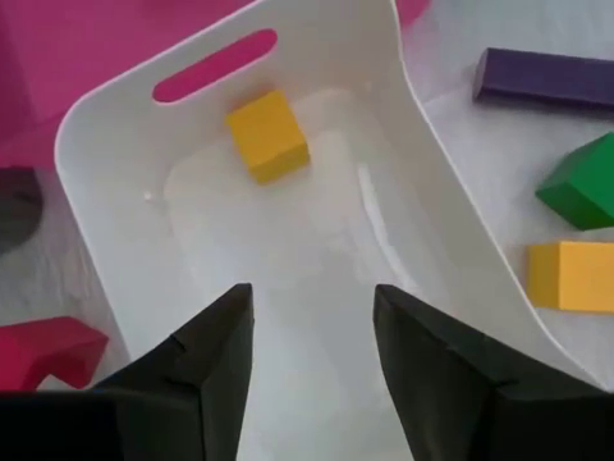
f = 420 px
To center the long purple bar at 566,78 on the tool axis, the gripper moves thirteen centimetres to the right and five centimetres up.
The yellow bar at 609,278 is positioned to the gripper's right.
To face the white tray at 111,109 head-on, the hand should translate eight centimetres to the left and four centimetres up.
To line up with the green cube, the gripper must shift right.
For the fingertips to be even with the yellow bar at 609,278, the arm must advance six centimetres.
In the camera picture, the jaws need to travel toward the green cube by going up.
